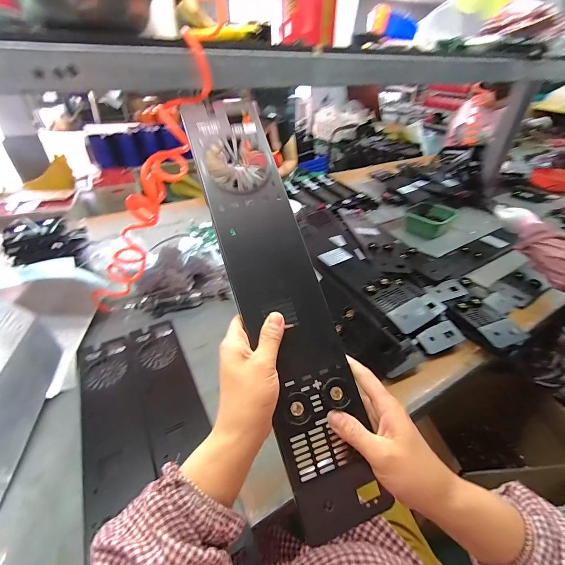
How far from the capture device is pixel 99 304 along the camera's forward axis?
2.366 ft

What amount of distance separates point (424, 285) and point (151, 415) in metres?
0.686

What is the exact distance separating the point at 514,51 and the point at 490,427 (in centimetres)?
127.6

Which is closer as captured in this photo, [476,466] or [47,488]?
[47,488]

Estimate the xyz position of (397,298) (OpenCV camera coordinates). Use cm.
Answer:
(24.5, 3.3, 64.0)

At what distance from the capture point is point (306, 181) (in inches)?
61.93

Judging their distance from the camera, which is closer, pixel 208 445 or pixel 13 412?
pixel 208 445

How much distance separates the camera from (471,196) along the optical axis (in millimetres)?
1337

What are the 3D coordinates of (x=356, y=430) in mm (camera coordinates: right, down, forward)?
(71, 142, 288)

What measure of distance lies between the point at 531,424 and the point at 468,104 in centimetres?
227.4

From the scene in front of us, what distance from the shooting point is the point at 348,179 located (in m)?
1.729

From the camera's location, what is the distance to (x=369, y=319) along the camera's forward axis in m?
0.621

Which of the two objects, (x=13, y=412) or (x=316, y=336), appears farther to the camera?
(x=13, y=412)

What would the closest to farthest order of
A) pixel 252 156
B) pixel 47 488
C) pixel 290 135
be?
pixel 252 156 → pixel 47 488 → pixel 290 135

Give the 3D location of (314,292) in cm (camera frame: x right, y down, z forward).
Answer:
(3.7, 1.2, 34.2)

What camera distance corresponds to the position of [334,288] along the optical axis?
2.243 ft

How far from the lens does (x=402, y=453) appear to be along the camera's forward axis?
265 millimetres

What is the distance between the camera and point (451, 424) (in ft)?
3.770

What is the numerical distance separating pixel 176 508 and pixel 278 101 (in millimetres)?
1588

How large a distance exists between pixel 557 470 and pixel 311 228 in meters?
0.925

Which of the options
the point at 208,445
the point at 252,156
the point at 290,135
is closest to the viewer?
the point at 208,445

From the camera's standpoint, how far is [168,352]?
64.5cm

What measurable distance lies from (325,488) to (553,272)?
2.914ft
